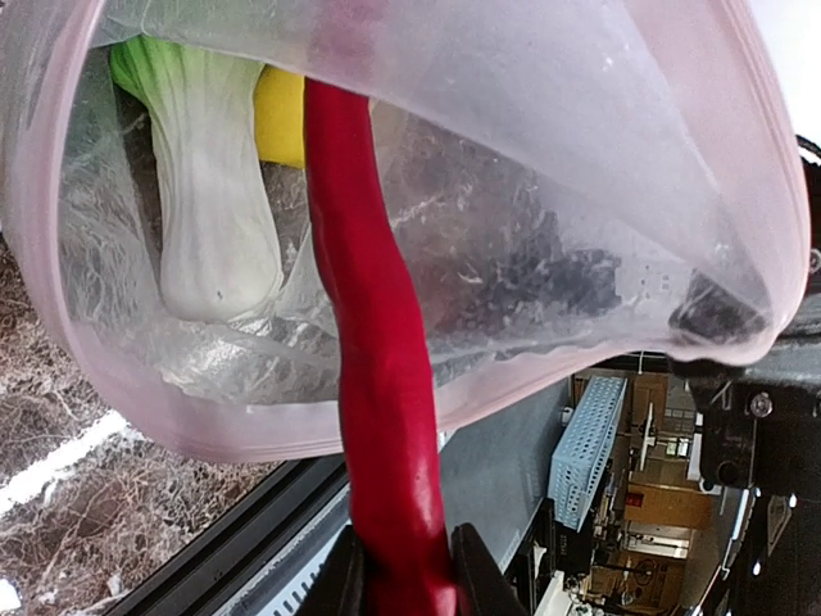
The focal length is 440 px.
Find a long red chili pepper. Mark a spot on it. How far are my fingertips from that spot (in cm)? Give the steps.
Where the fingertips would meet: at (410, 542), depth ≈ 9.2 cm
Long red chili pepper: at (386, 388), depth ≈ 8.4 cm
Ahead = object depth - fingertip depth = 8.4 - 9.2 = -0.8 cm
Right of the fingertips ≈ -0.5 cm
Down from the fingertips ≈ -3.9 cm
Total distance = √(ahead² + right² + down²) = √((-0.8)² + (-0.5)² + (-3.9)²) = 4.0 cm
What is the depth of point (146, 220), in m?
0.202
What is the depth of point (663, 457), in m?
3.355
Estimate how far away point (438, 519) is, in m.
0.082
